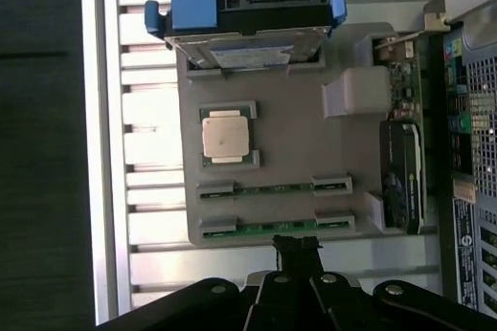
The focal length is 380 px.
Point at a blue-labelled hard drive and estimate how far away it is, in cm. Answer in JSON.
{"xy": [243, 32], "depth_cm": 22.4}
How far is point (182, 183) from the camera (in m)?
0.375
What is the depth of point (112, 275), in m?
0.373
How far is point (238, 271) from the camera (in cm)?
37.5
